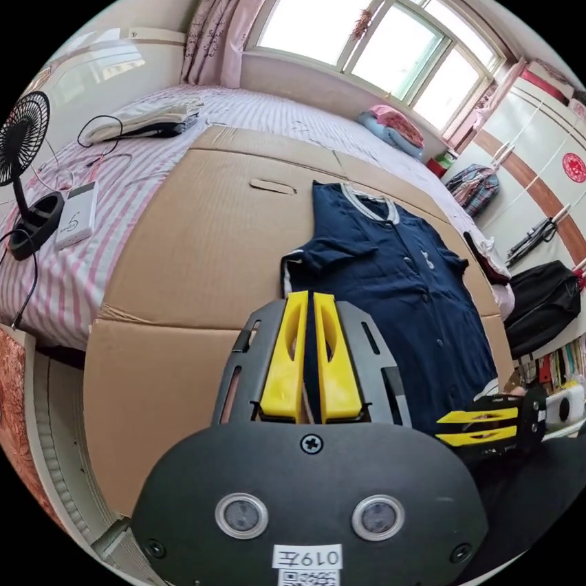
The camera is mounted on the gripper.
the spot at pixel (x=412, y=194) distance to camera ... 0.97 m
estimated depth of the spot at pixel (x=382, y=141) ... 1.78 m
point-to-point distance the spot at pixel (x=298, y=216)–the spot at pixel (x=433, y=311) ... 0.47 m
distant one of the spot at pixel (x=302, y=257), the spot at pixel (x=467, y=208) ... the spot at pixel (x=467, y=208)
